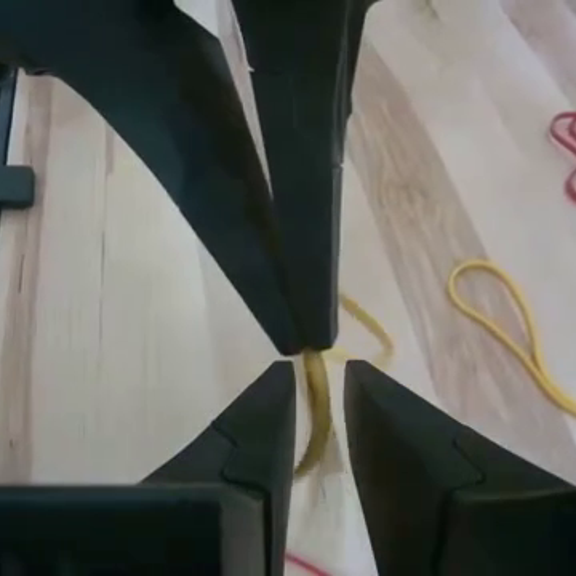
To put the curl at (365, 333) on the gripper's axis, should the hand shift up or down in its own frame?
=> down
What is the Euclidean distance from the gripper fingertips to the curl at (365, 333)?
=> 12.0 centimeters
